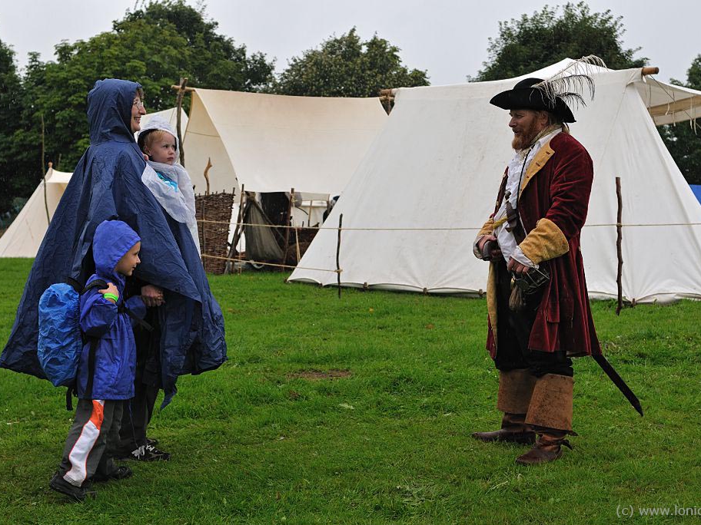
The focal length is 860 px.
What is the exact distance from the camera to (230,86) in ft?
115

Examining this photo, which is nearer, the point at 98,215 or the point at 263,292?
the point at 98,215

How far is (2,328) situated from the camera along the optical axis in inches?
306

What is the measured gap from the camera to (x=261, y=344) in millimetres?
6700

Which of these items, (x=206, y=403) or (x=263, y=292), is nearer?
(x=206, y=403)

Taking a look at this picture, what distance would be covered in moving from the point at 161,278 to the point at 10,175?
90.5 feet

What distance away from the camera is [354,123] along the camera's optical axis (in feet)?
55.6

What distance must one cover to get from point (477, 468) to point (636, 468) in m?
0.64

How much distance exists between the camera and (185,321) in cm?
352

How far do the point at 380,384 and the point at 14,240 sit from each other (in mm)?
15122

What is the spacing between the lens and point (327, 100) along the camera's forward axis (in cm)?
1683

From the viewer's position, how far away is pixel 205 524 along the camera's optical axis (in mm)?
3057

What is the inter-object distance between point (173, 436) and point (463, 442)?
1.43 meters

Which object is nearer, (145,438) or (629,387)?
(145,438)

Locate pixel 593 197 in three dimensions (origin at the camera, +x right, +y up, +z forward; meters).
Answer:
(2.53, 0.68, 8.99)

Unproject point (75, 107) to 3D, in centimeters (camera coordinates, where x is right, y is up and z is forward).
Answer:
(-846, 477, 2659)

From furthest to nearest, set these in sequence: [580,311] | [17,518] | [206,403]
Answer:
[206,403], [580,311], [17,518]

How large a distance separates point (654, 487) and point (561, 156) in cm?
141

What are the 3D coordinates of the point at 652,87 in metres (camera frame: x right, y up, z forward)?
(3.40, 1.97, 9.69)

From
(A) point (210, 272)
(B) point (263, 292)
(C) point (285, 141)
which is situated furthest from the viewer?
(C) point (285, 141)

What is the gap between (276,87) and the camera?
33752mm

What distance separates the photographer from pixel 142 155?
3636 mm

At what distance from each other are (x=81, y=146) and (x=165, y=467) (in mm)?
23296
